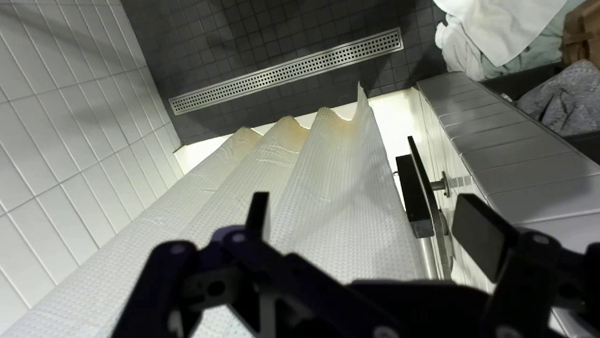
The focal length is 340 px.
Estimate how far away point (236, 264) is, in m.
0.106
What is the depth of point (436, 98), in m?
0.926
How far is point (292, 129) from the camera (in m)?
1.189
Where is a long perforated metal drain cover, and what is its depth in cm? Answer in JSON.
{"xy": [382, 43], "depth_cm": 115.7}
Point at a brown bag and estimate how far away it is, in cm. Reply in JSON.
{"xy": [582, 20], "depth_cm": 85.6}
